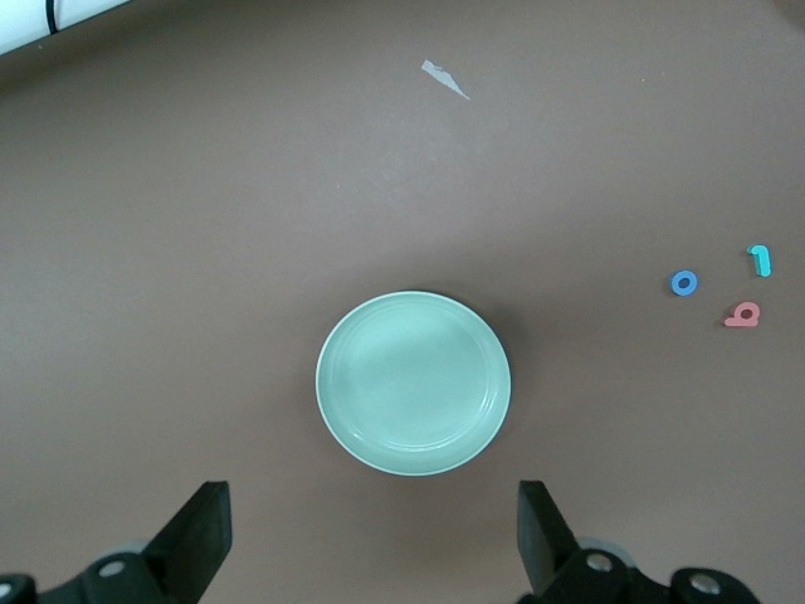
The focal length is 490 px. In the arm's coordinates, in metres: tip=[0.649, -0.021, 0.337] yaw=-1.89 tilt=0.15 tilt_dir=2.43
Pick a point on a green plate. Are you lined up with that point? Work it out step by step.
Green plate: at (411, 371)
Spot straight below the gripper: (414, 295)
Error right in the image ≈ -0.005 m
Error up in the image ≈ -0.083 m
Image right, in the arm's axes = (cos(yaw), sin(yaw)) = (cos(-1.89), sin(-1.89)) = (-0.314, -0.949)
Image up, in the arm's axes = (-sin(yaw), cos(yaw)) = (0.949, -0.314)
Move = error right × image right + error up × image up = -0.005 × (-0.314, -0.949) + (-0.083) × (0.949, -0.314) = (-0.077, 0.031) m
Goal = tip + move = (0.649, -0.021) + (-0.077, 0.031) = (0.572, 0.010) m
Distance to move = √((-0.077)² + 0.031²) = 0.083 m
Lined up (within 0.02 m)? 0.083 ≥ 0.02, so no
